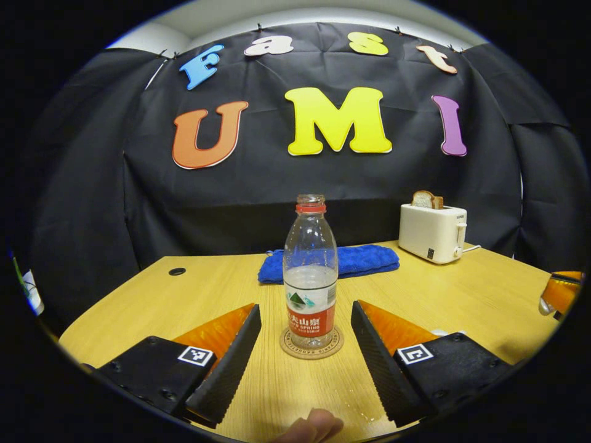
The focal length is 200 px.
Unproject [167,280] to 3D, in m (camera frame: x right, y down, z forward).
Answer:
(-0.344, 0.172, 0.421)

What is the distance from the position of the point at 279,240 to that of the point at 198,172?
1.218 feet

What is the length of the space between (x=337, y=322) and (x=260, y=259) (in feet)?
1.180

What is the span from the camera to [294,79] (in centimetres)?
53.0

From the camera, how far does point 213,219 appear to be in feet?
1.979

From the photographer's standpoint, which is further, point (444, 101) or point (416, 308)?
point (444, 101)

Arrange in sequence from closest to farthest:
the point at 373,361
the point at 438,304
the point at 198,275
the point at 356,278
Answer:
the point at 373,361 < the point at 438,304 < the point at 356,278 < the point at 198,275

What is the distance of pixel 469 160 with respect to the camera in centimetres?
50.0

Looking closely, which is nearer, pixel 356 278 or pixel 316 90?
pixel 356 278

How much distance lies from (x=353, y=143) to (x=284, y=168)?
0.237 metres

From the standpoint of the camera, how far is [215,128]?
22.45 inches

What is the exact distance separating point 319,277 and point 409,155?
2.035ft

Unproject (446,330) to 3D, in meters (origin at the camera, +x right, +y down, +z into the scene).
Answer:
(0.212, 0.176, 0.176)

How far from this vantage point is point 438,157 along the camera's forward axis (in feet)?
1.814

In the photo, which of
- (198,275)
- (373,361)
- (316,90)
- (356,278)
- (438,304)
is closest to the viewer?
(373,361)

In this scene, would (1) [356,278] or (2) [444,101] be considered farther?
(2) [444,101]

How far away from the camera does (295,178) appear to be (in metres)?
0.576

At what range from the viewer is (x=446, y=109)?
48.5cm

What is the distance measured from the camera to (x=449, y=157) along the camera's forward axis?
1.764 ft

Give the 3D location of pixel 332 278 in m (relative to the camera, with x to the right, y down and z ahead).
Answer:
(0.037, 0.065, 0.189)

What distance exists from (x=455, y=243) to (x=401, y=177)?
315 millimetres

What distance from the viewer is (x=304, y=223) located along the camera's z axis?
187 millimetres

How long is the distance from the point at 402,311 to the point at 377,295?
0.220 ft
